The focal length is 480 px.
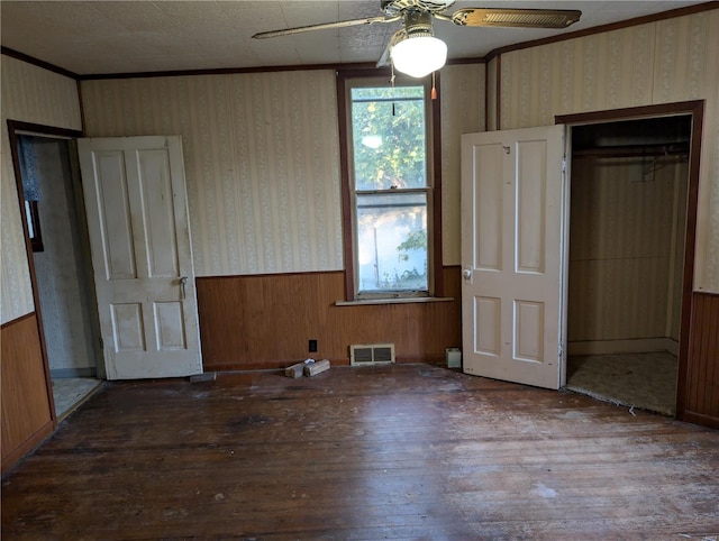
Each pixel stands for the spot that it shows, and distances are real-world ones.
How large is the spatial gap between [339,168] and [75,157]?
7.24 ft

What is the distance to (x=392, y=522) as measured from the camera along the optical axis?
7.62ft

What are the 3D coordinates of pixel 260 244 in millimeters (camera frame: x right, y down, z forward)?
(-888, -236, 4262)

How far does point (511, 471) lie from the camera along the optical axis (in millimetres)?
2684

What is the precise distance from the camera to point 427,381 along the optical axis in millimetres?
3986

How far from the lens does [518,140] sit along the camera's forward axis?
11.8 ft

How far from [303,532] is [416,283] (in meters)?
2.51

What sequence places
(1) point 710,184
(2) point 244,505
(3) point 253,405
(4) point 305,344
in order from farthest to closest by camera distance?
1. (4) point 305,344
2. (3) point 253,405
3. (1) point 710,184
4. (2) point 244,505

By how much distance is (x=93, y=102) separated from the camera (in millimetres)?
4086

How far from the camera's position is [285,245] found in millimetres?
4273

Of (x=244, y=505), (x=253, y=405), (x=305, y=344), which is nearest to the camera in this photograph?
(x=244, y=505)

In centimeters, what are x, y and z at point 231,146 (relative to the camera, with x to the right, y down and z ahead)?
(-111, -108, 415)

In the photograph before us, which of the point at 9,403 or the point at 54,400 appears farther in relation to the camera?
the point at 54,400

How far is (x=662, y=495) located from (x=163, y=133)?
4.35 m

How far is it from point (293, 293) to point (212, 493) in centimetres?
202

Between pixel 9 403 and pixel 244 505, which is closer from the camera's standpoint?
pixel 244 505

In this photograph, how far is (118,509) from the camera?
2.50 m

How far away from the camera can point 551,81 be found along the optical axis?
3520 mm

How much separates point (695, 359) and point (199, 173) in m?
4.02

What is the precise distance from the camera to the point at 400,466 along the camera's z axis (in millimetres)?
2773

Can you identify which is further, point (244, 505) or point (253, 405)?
point (253, 405)

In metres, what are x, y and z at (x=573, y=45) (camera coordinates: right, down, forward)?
(1.52, -1.60, 3.38)

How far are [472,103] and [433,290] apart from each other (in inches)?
65.0
